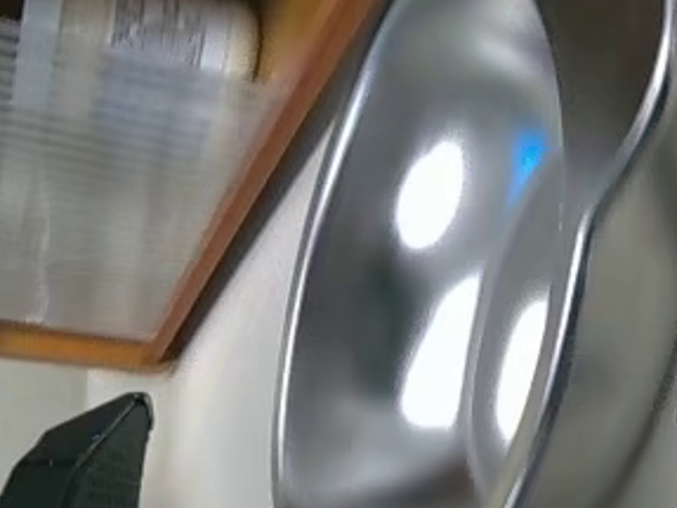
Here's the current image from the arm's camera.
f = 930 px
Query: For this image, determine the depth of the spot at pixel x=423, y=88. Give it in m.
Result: 0.216 m
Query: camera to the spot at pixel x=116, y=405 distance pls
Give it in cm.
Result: 10.4 cm
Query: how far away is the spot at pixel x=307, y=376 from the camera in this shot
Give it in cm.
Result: 23.5 cm
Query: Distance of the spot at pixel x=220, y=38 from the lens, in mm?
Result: 356 mm
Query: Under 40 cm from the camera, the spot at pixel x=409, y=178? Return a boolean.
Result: true
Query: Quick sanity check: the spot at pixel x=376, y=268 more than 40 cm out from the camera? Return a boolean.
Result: false
